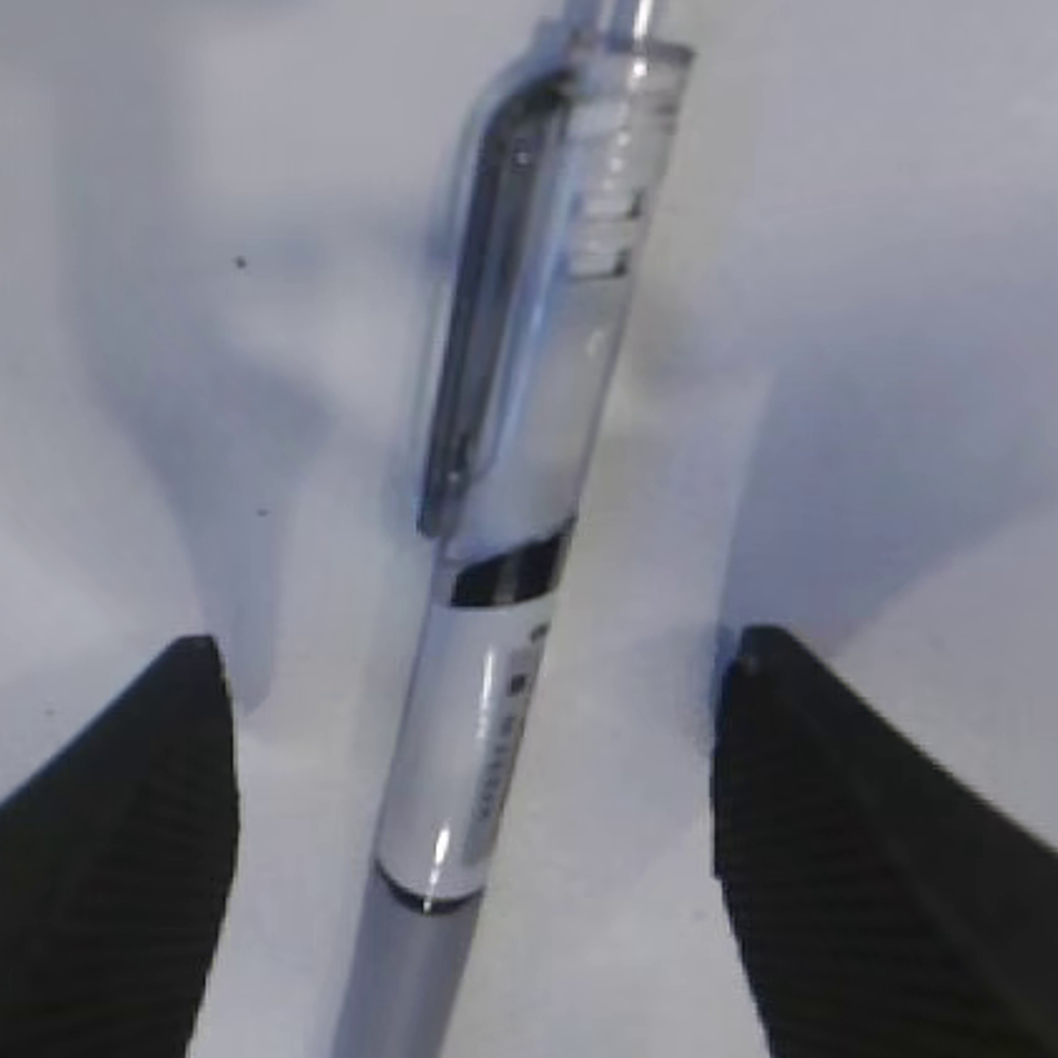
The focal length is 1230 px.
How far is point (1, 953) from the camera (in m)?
0.069
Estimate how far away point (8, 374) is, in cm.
12.1
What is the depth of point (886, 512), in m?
0.117
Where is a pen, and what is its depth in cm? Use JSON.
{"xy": [567, 166], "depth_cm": 10.1}
